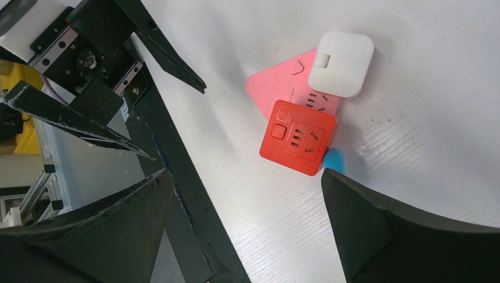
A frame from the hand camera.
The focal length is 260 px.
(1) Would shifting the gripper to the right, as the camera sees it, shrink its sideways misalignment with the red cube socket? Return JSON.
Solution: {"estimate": "yes"}
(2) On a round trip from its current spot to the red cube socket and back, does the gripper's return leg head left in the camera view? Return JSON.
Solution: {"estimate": "yes"}
